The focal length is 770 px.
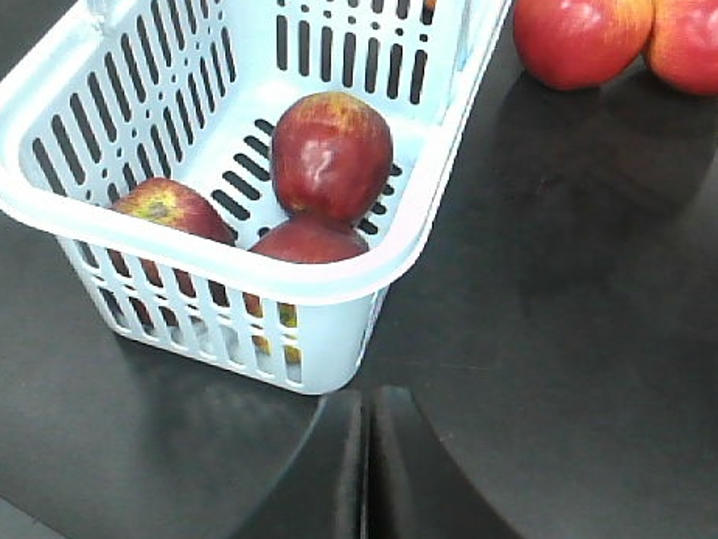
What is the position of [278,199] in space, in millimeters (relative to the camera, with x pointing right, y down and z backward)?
(-49, -43, -470)

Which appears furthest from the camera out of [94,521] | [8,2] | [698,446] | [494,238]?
[8,2]

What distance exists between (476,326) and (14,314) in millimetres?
272

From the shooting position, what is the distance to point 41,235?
487mm

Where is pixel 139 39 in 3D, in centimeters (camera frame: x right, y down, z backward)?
(-11.9, -12.5, -41.6)

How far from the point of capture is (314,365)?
0.395m

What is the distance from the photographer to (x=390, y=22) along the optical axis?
0.499m

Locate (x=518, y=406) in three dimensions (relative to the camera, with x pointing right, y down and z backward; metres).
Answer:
(0.090, 0.077, -0.432)

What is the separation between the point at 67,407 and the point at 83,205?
0.154m

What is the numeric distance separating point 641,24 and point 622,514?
0.338 m

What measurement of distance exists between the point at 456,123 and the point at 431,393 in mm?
164

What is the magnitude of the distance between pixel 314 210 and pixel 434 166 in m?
0.143

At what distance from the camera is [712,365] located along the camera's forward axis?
17.87 inches

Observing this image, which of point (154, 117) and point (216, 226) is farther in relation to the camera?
point (154, 117)

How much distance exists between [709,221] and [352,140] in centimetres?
25.5

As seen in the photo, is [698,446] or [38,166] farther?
[698,446]

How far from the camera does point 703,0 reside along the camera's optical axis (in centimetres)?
52.9

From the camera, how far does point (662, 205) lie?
52.6 cm

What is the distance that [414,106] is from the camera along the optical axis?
0.539m

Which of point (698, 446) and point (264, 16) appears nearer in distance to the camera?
point (698, 446)

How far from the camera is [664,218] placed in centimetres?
52.0

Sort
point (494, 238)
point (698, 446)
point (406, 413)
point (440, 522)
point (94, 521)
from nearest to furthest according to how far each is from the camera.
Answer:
point (440, 522) < point (406, 413) < point (94, 521) < point (698, 446) < point (494, 238)

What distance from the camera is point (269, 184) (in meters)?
0.516
